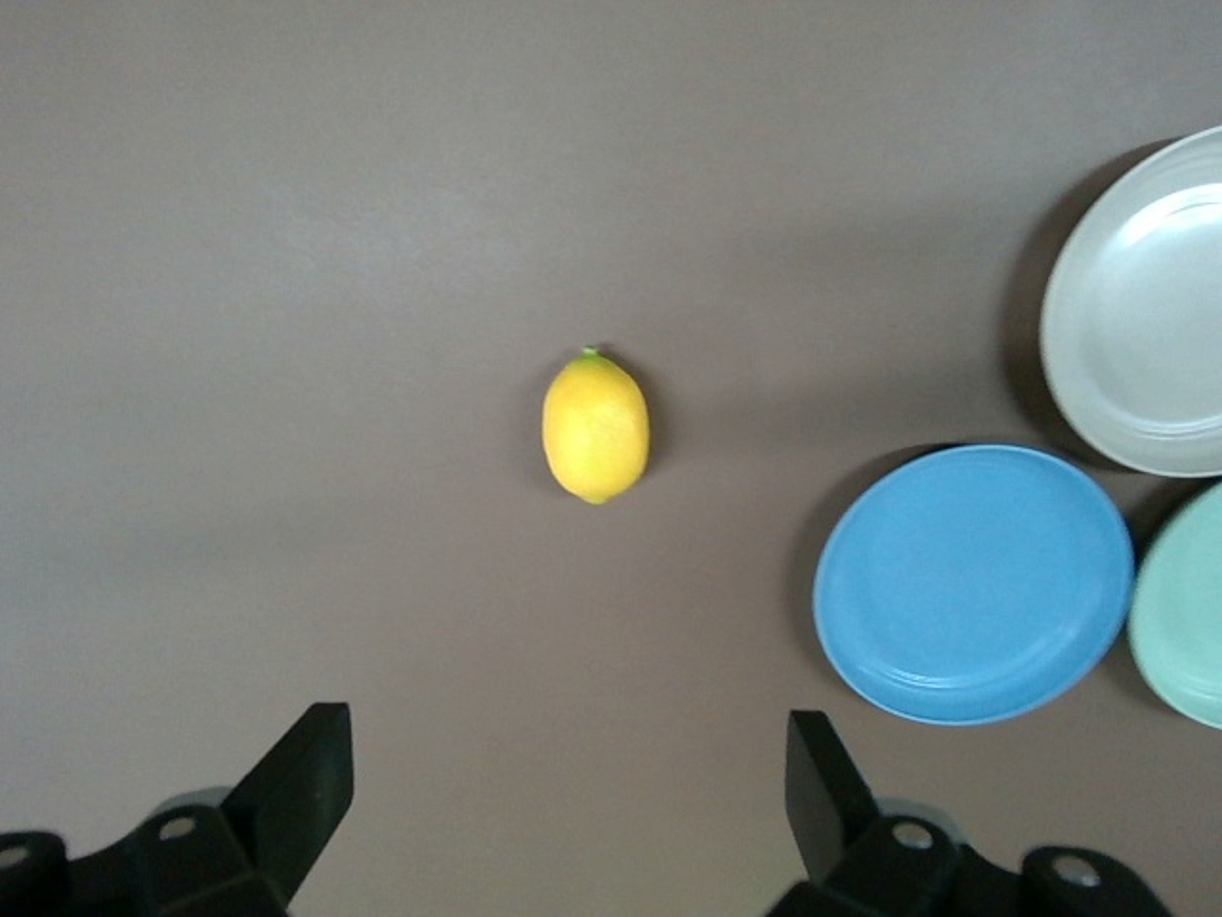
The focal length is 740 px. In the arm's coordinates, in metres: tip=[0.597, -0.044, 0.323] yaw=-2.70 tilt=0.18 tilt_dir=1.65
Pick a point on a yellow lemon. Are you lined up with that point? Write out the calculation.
Yellow lemon: at (594, 428)
Going straight down, the gripper lands at: (628, 455)
Error right in the picture ≈ -0.019 m
Error up in the picture ≈ 0.017 m
Picture right, in the arm's axes = (cos(yaw), sin(yaw)) = (cos(-2.70), sin(-2.70)) = (-0.904, -0.427)
Picture up, in the arm's axes = (-sin(yaw), cos(yaw)) = (0.427, -0.904)
Move = error right × picture right + error up × picture up = -0.019 × (-0.904, -0.427) + 0.017 × (0.427, -0.904) = (0.024, -0.007) m
New position = tip + move = (0.597, -0.044) + (0.024, -0.007) = (0.621, -0.051) m
Length of the move = √(0.024² + (-0.007)²) = 0.025 m
Lined up (within 0.02 m)? 0.025 ≥ 0.02, so no
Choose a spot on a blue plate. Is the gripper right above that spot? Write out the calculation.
Blue plate: at (974, 583)
Going straight down, the gripper lands at: (628, 455)
Error right in the picture ≈ 0.225 m
Error up in the picture ≈ -0.103 m
Picture right, in the arm's axes = (cos(yaw), sin(yaw)) = (cos(-2.70), sin(-2.70)) = (-0.904, -0.427)
Picture up, in the arm's axes = (-sin(yaw), cos(yaw)) = (0.427, -0.904)
Move = error right × picture right + error up × picture up = 0.225 × (-0.904, -0.427) + (-0.103) × (0.427, -0.904) = (-0.247, -0.003) m
New position = tip + move = (0.597, -0.044) + (-0.247, -0.003) = (0.350, -0.047) m
Length of the move = √((-0.247)² + (-0.003)²) = 0.247 m
Lined up (within 0.02 m)? 0.247 ≥ 0.02, so no
